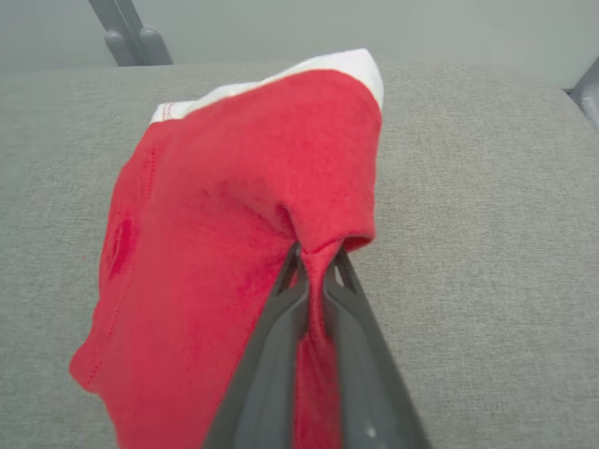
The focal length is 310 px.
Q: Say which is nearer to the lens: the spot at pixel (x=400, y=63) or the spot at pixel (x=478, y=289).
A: The spot at pixel (x=478, y=289).
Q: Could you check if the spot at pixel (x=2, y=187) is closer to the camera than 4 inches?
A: No.
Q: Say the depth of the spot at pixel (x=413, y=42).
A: 23.4 inches.
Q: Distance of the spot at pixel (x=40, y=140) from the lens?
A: 10.2 inches.
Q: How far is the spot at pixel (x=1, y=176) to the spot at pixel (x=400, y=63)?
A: 14.7 inches.
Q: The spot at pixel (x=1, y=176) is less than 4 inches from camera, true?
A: No.
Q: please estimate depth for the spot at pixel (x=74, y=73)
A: 12.7 inches.
